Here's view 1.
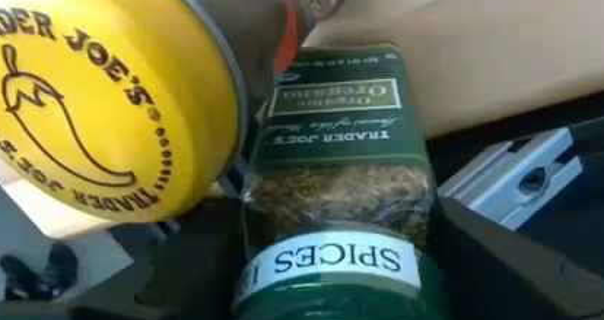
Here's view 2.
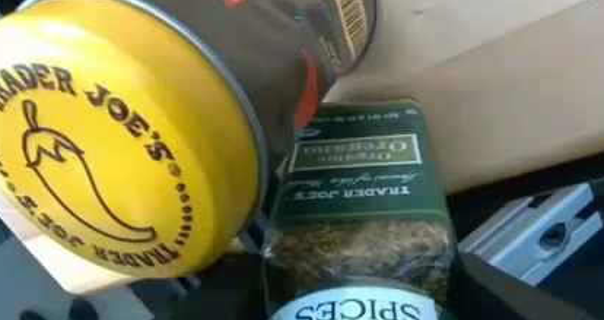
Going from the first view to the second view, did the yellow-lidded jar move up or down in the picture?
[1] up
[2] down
[2]
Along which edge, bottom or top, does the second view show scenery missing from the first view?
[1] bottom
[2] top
[2]
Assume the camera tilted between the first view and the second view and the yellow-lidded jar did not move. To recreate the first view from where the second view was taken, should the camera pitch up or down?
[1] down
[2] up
[1]
